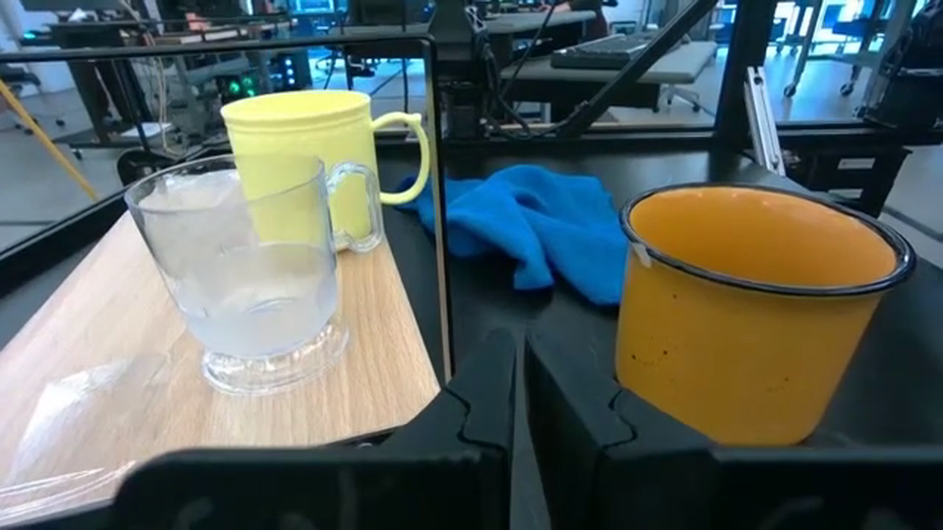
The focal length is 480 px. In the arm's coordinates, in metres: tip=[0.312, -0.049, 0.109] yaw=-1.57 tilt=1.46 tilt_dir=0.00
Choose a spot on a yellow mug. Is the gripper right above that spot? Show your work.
Yellow mug: pixel (313, 124)
Spot straight below the gripper: below the picture
Offset right in the picture ≈ -0.105 m
Offset up in the picture ≈ 0.196 m
Picture right, in the arm's axes = (cos(yaw), sin(yaw)) = (cos(-1.57), sin(-1.57)) = (0.001, -1.000)
Picture up, in the arm's axes = (-sin(yaw), cos(yaw)) = (1.000, 0.001)
Move = offset right · picture right + offset up · picture up = -0.105 · (0.001, -1.000) + 0.196 · (1.000, 0.001) = (0.196, 0.105) m
New position = tip + move = (0.312, -0.049) + (0.196, 0.105) = (0.508, 0.056) m
Distance to move = √(0.196² + 0.105²) = 0.222 m
Lined up (within 0.02 m)? 0.222 ≥ 0.02, so no
